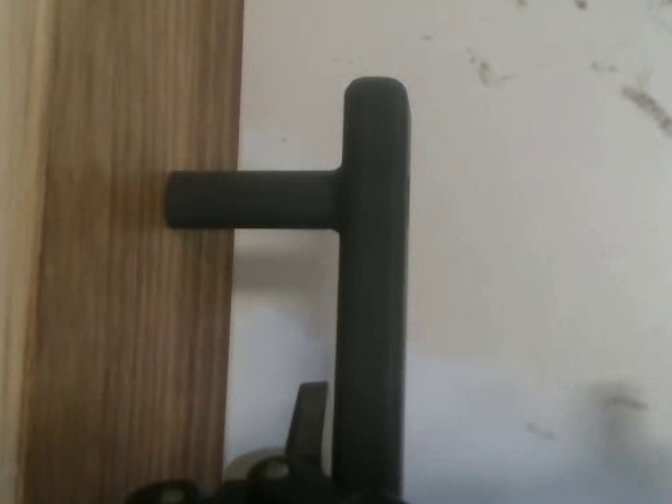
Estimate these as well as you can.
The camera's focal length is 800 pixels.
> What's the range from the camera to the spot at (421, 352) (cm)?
23.8
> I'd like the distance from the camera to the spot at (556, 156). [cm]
23.9
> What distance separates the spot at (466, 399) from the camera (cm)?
23.4
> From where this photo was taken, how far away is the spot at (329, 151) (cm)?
25.1
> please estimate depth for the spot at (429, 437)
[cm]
23.4
